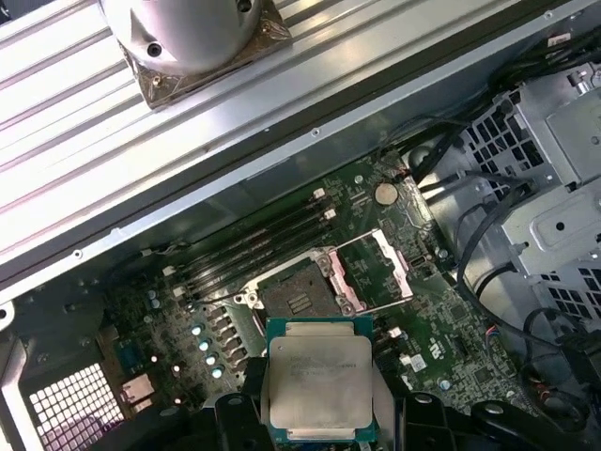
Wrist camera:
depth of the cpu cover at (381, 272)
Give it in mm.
335
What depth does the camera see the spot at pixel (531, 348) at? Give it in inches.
12.6
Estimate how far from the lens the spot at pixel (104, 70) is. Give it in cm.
38.4
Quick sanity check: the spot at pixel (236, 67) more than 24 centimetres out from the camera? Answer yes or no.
yes
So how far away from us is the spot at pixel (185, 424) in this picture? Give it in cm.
10.4
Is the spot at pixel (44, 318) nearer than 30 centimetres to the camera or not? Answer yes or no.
yes
